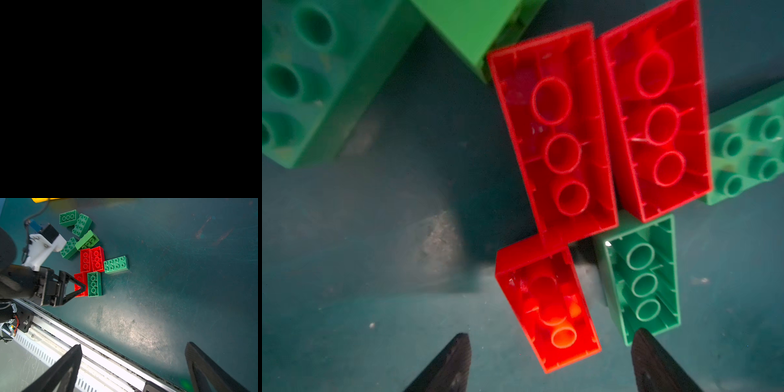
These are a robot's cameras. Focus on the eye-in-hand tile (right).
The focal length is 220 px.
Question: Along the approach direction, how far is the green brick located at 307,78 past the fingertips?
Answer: Approx. 8 millimeters

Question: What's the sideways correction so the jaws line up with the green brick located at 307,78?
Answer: Left: 65 millimeters

